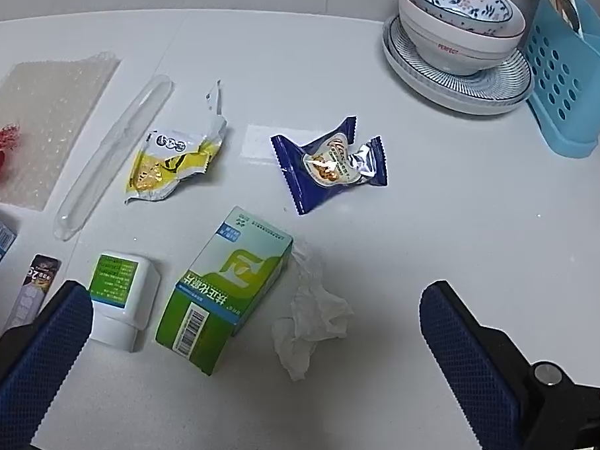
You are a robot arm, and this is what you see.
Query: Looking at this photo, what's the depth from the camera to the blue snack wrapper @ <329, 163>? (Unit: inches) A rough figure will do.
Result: 13in.
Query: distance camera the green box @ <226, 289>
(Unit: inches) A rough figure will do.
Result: 10in.
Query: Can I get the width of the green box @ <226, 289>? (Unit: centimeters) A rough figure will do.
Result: 5cm.
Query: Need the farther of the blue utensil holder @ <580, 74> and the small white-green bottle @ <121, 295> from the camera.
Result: The blue utensil holder.
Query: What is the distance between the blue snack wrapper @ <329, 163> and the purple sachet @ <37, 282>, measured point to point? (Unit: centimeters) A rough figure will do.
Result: 26cm.
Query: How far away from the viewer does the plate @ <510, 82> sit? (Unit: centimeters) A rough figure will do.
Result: 41cm.
